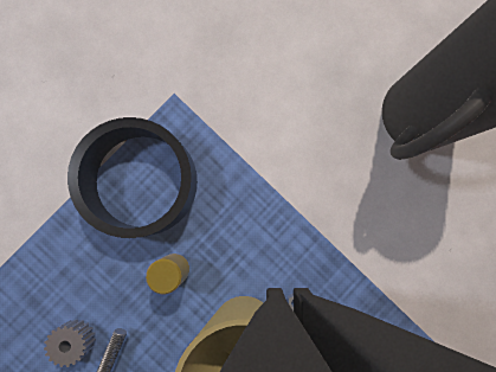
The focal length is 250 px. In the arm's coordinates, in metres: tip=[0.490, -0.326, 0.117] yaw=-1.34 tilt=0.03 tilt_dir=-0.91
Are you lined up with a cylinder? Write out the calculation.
Cylinder: at (167, 274)
Spot straight below the gripper: (273, 271)
Offset right in the image ≈ -0.080 m
Offset up in the image ≈ 0.006 m
Image right, in the arm's axes = (cos(yaw), sin(yaw)) = (cos(-1.34), sin(-1.34)) = (0.229, -0.973)
Image up, in the arm's axes = (-sin(yaw), cos(yaw)) = (0.973, 0.229)
Move = offset right × image right + offset up × image up = -0.080 × (0.229, -0.973) + 0.006 × (0.973, 0.229) = (-0.012, 0.079) m
New position = tip + move = (0.490, -0.326) + (-0.012, 0.079) = (0.478, -0.247) m
Distance to move = √((-0.012)² + 0.079²) = 0.080 m
Lined up (within 0.02 m)? 0.080 ≥ 0.02, so no
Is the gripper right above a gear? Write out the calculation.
Gear: at (63, 349)
Spot straight below the gripper: (273, 271)
Offset right in the image ≈ -0.167 m
Offset up in the image ≈ -0.054 m
Image right, in the arm's axes = (cos(yaw), sin(yaw)) = (cos(-1.34), sin(-1.34)) = (0.229, -0.973)
Image up, in the arm's axes = (-sin(yaw), cos(yaw)) = (0.973, 0.229)
Move = offset right × image right + offset up × image up = -0.167 × (0.229, -0.973) + (-0.054) × (0.973, 0.229) = (-0.091, 0.150) m
New position = tip + move = (0.490, -0.326) + (-0.091, 0.150) = (0.399, -0.176) m
Distance to move = √((-0.091)² + 0.150²) = 0.175 m
Lined up (within 0.02 m)? 0.175 ≥ 0.02, so no
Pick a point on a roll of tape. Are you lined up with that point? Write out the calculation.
Roll of tape: at (91, 164)
Spot straight below the gripper: (273, 271)
Offset right in the image ≈ -0.145 m
Offset up in the image ≈ 0.091 m
Image right, in the arm's axes = (cos(yaw), sin(yaw)) = (cos(-1.34), sin(-1.34)) = (0.229, -0.973)
Image up, in the arm's axes = (-sin(yaw), cos(yaw)) = (0.973, 0.229)
Move = offset right × image right + offset up × image up = -0.145 × (0.229, -0.973) + 0.091 × (0.973, 0.229) = (0.055, 0.162) m
New position = tip + move = (0.490, -0.326) + (0.055, 0.162) = (0.545, -0.164) m
Distance to move = √(0.055² + 0.162²) = 0.171 m
Lined up (within 0.02 m)? 0.171 ≥ 0.02, so no
